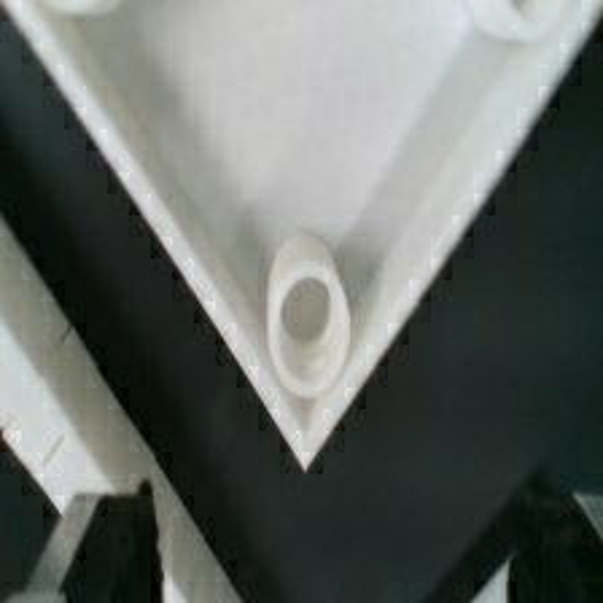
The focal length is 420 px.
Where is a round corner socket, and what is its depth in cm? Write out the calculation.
Location: (305, 367)
Edge pixels: (267, 316), (348, 316)
Apparent size = 348 - 267 = 81 px
Physical size: about 3.3 cm
Depth = focal length * physical size / apparent size = 420 * 3.3 / 81 = 17.1 cm
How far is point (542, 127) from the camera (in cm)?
19.3
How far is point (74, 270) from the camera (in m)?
0.183
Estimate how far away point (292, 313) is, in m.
0.194
